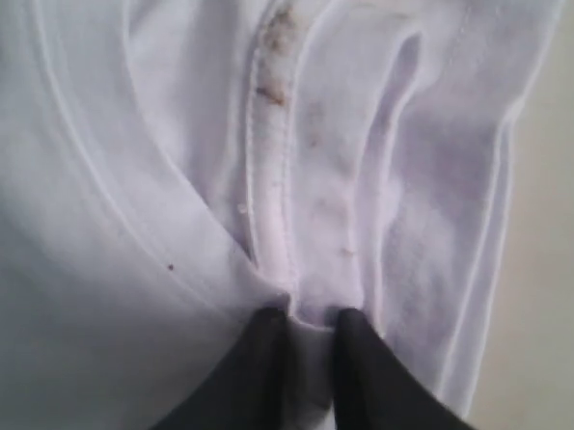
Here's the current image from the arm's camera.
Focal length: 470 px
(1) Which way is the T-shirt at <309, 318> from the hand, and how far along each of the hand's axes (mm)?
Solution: It needs 1 millimeter right, 12 millimeters up and 10 millimeters back.
